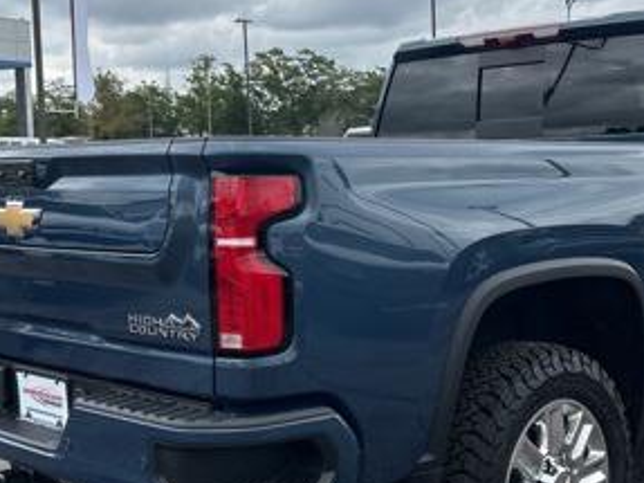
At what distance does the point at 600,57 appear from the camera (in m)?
4.21

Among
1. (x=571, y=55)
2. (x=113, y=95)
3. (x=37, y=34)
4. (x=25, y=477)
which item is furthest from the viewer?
(x=113, y=95)

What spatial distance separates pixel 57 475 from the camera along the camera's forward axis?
301 centimetres

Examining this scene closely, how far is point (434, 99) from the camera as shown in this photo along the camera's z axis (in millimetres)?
4877

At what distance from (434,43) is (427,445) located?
7.95 feet

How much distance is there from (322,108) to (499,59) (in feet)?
151

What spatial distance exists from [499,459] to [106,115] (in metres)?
35.7

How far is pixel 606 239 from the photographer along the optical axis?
334 cm

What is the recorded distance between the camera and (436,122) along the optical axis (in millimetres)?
4861

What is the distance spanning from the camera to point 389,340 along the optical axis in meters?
2.77

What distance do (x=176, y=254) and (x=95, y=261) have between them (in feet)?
1.08

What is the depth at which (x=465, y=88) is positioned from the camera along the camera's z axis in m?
4.71

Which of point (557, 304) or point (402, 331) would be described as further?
point (557, 304)

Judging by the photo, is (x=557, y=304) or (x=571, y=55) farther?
(x=571, y=55)

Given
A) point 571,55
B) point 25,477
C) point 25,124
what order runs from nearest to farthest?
point 25,477 < point 571,55 < point 25,124

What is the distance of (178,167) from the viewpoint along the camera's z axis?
273cm

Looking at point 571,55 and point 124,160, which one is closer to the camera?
point 124,160

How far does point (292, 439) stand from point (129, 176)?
79 centimetres

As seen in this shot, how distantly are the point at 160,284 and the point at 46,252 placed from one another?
51cm

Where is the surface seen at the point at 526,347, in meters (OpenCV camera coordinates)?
(0.60, 0.31, 3.24)

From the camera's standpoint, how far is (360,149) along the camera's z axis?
281 centimetres

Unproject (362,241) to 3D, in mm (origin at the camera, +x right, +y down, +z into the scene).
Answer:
(100, -1, 2725)

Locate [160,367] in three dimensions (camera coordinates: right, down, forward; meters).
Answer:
(-0.40, 0.31, 2.81)
